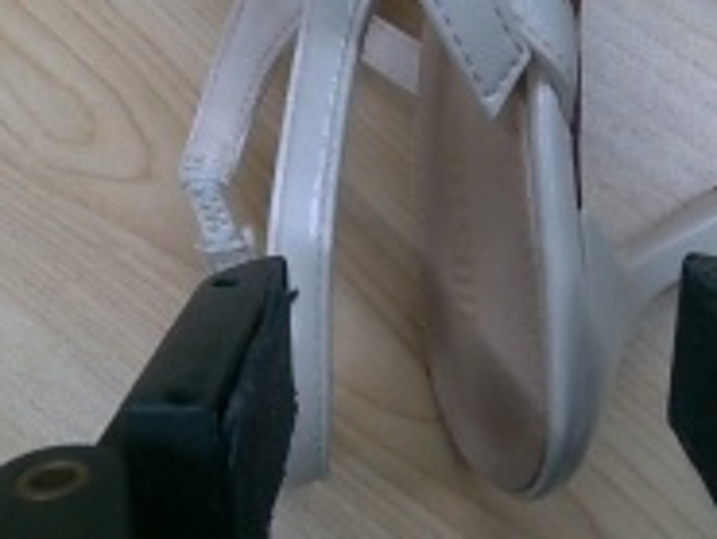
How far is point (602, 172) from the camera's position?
167 mm

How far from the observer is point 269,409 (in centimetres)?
8.9

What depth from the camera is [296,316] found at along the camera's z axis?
0.103m

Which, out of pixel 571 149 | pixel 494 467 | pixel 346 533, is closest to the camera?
pixel 571 149

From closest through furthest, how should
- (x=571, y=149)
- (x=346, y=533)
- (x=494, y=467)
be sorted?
(x=571, y=149) < (x=494, y=467) < (x=346, y=533)

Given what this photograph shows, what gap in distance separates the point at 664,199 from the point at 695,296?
0.078 meters

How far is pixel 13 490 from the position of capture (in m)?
0.069

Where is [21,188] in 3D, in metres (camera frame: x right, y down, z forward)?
(-0.066, -0.016, 0.170)

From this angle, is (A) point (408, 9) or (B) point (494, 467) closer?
(B) point (494, 467)

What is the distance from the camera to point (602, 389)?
12.4 centimetres

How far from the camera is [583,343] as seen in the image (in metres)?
0.118

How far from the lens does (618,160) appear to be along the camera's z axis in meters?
0.167

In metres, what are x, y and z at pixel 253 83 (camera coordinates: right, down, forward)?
(-0.018, -0.032, 0.147)

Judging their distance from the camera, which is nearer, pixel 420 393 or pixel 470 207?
pixel 470 207

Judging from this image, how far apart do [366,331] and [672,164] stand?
7.1cm

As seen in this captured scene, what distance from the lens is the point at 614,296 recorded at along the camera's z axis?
12.9 centimetres

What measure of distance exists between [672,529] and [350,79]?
0.356 ft

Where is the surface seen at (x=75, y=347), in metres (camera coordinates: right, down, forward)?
(-0.055, 0.015, 0.167)

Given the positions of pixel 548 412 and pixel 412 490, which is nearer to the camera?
pixel 548 412

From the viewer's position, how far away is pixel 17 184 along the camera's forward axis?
0.559ft

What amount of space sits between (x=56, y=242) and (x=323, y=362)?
8.3 cm

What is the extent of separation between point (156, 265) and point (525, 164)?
0.083m

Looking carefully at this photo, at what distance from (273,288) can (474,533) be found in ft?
0.292
